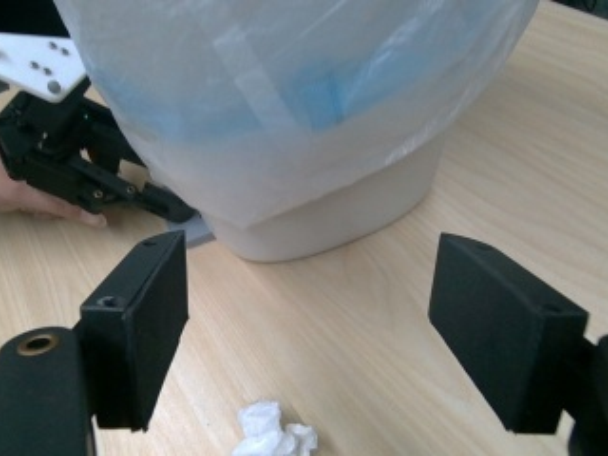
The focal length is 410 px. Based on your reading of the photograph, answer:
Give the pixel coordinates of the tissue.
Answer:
[276, 443]

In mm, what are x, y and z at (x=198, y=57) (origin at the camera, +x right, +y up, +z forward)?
(-36, 58, 138)

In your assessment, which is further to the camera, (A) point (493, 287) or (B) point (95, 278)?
(B) point (95, 278)

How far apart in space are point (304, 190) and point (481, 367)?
0.130 meters

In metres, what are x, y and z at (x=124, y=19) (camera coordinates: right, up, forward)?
(-0.060, 0.070, 0.133)

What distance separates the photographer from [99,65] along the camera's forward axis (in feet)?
0.525

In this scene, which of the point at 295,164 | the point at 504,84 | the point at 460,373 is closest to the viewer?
the point at 295,164

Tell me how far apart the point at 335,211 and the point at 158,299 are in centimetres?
18.8

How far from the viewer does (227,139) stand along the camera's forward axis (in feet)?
0.550

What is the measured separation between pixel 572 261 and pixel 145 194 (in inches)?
11.30

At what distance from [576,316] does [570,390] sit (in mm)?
13

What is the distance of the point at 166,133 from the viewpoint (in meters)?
0.171

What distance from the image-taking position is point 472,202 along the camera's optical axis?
31.1 cm

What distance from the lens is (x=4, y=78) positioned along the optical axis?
0.207 m

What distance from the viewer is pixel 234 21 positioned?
0.128 m

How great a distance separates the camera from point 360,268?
28.9 cm

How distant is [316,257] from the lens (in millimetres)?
297

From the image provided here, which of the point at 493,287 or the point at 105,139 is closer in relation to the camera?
the point at 493,287
